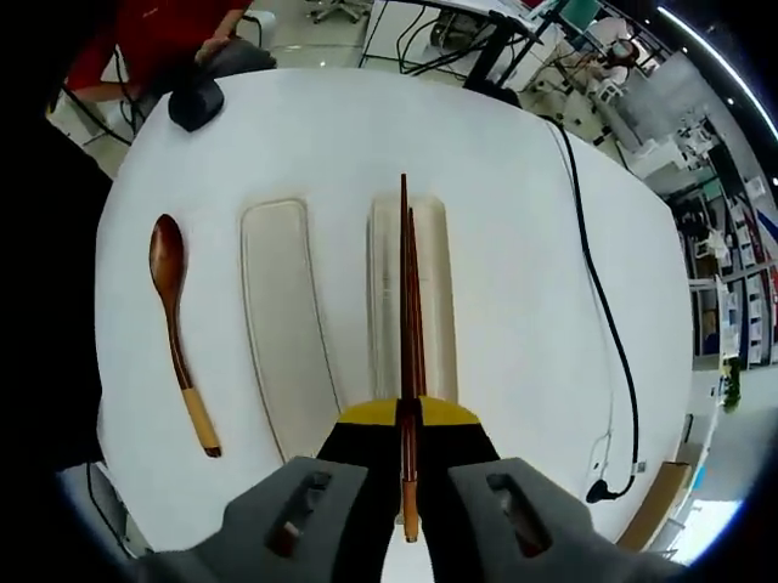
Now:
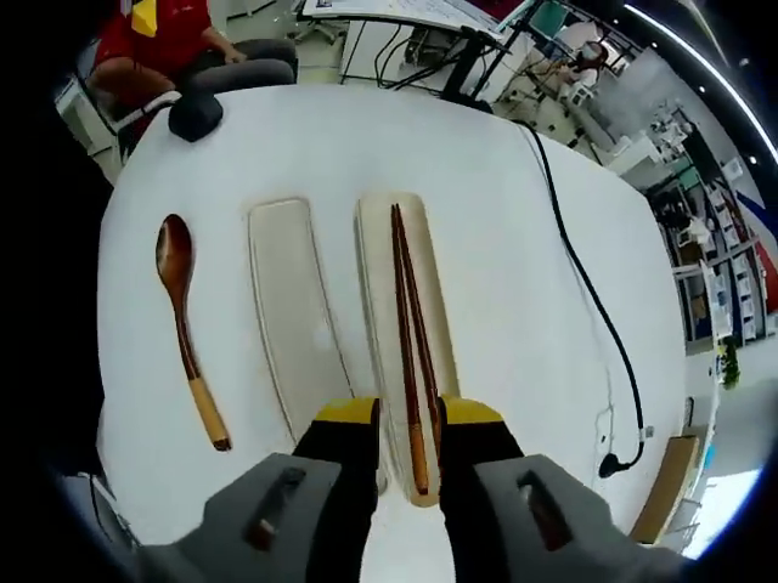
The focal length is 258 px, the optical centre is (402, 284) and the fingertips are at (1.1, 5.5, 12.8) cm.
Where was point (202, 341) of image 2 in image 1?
[194, 349]
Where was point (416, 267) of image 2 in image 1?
[427, 274]
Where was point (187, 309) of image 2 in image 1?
[180, 314]
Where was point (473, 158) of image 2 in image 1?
[496, 155]
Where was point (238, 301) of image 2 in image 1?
[231, 308]
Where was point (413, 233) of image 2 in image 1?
[429, 239]
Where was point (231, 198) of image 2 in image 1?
[227, 196]
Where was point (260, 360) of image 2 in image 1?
[249, 369]
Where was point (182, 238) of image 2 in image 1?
[174, 241]
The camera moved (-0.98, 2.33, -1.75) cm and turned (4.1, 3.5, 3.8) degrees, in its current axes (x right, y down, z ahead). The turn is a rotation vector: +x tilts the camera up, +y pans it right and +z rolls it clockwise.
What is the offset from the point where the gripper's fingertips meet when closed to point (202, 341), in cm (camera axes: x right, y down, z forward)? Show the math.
In image 1: (194, 349)
Lens distortion: too large to triangulate
Depth ≈ 14.1 cm
Right of the camera ≈ -14.4 cm
Down from the camera ≈ 4.1 cm
From the fingertips = (right, down, depth) - fingertips = (-14.4, 4.1, 14.1) - (1.1, 5.5, 12.8) = (-15.5, -1.4, 1.3) cm
Between the fingers? no
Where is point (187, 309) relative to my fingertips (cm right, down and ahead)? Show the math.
In image 1: (180, 314)
Lens distortion: too large to triangulate
Depth ≈ 14.3 cm
Right of the camera ≈ -16.1 cm
Down from the camera ≈ 1.8 cm
From the fingertips = (right, down, depth) - fingertips = (-16.1, 1.8, 14.3) - (1.1, 5.5, 12.8) = (-17.2, -3.7, 1.5) cm
Between the fingers? no
